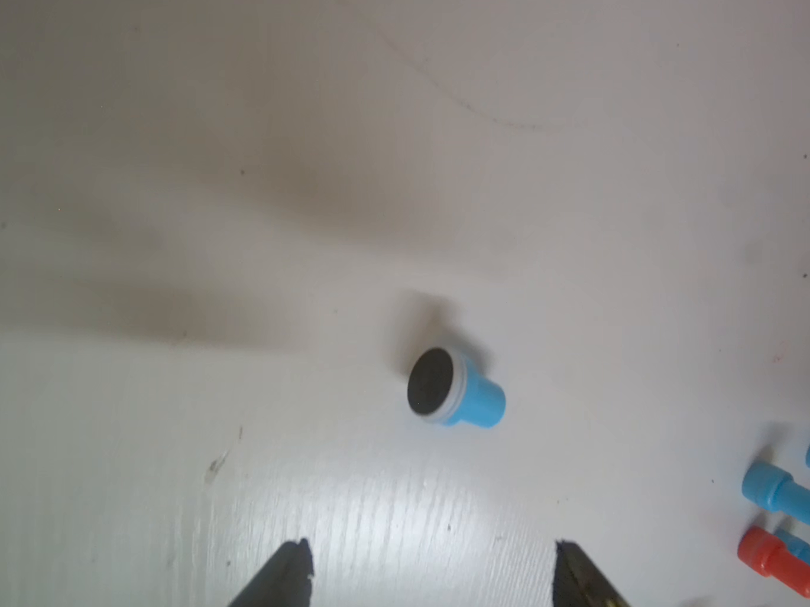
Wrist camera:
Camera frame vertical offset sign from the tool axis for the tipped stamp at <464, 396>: Up.
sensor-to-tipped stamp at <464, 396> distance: 13.2 cm.
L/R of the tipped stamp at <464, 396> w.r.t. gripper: Right.
